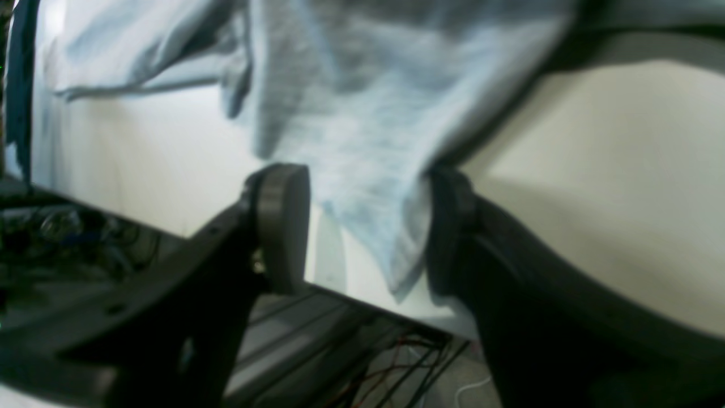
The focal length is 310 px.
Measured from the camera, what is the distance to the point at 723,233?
0.303 feet
